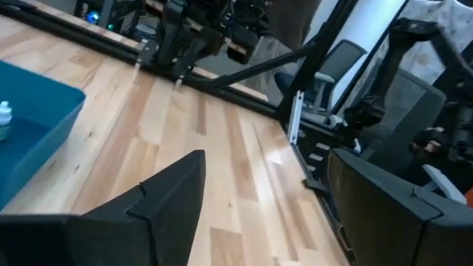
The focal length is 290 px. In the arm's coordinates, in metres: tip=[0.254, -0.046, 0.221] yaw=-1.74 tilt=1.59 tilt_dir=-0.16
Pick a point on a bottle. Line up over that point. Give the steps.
Bottle: at (1, 117)
Going straight down, the gripper lands: below the picture
Error right in the picture ≈ -0.238 m
Error up in the picture ≈ 0.206 m
Picture right, in the arm's axes = (cos(yaw), sin(yaw)) = (cos(-1.74), sin(-1.74)) = (-0.168, -0.986)
Picture up, in the arm's axes = (-sin(yaw), cos(yaw)) = (0.986, -0.168)
Move = error right * picture right + error up * picture up = -0.238 * (-0.168, -0.986) + 0.206 * (0.986, -0.168) = (0.243, 0.200) m
New position = tip + move = (0.254, -0.046) + (0.243, 0.200) = (0.497, 0.154) m
Distance to move = sqrt(0.243^2 + 0.200^2) = 0.315 m
Lined up to begin with (within 0.02 m)? 0.315 >= 0.02, so no
